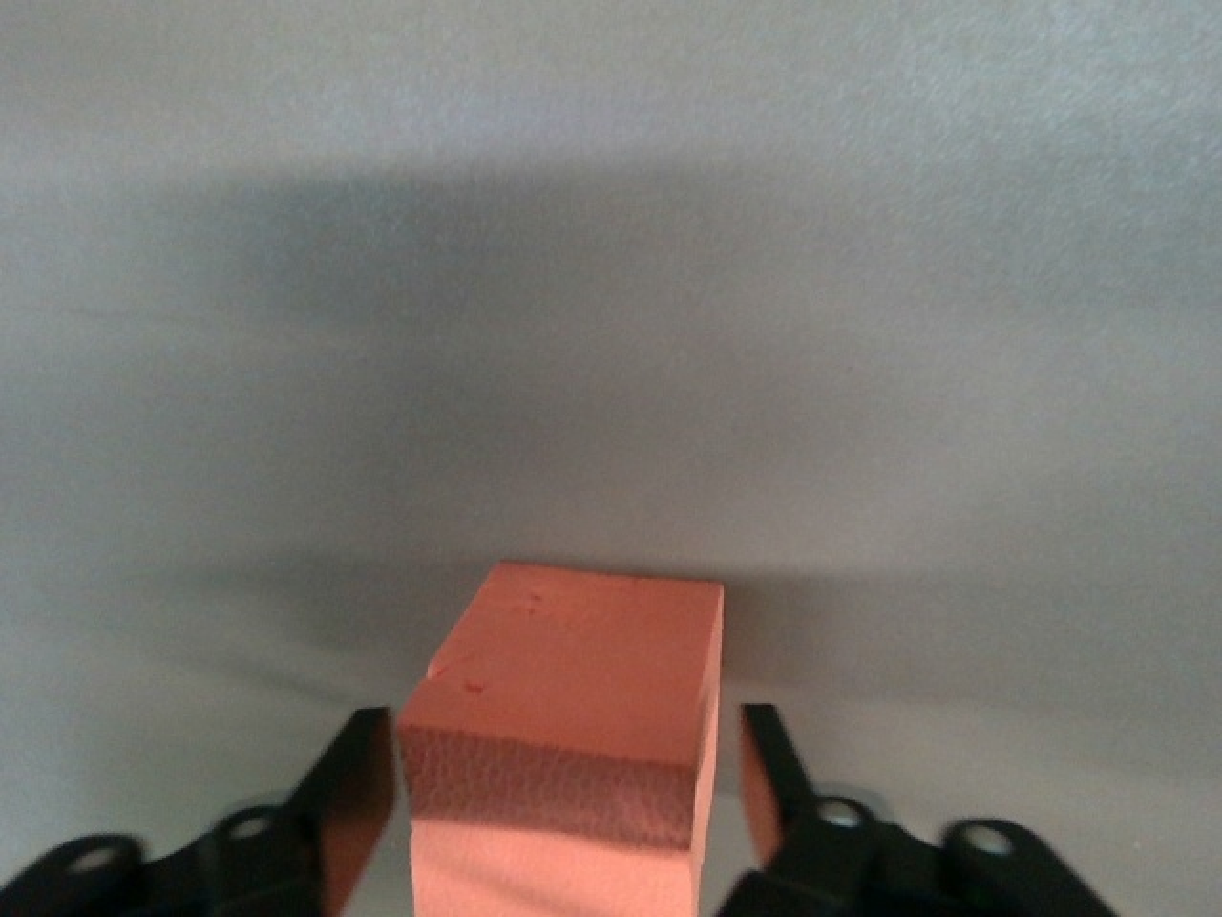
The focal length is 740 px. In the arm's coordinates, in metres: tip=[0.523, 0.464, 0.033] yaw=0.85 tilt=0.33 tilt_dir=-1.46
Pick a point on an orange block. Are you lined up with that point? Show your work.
Orange block: pixel (575, 690)
Where the gripper would land: (567, 730)
Error right in the image ≈ 0.006 m
Error up in the image ≈ 0.022 m
Image right, in the arm's axes = (cos(yaw), sin(yaw)) = (cos(0.85), sin(0.85)) = (0.660, 0.751)
Image up, in the arm's axes = (-sin(yaw), cos(yaw)) = (-0.751, 0.660)
Move = error right · image right + error up · image up = 0.006 · (0.660, 0.751) + 0.022 · (-0.751, 0.660) = (-0.013, 0.019) m
New position = tip + move = (0.523, 0.464) + (-0.013, 0.019) = (0.510, 0.483) m
Distance to move = √((-0.013)² + 0.019²) = 0.023 m
Lined up (within 0.02 m)? 0.023 ≥ 0.02, so no
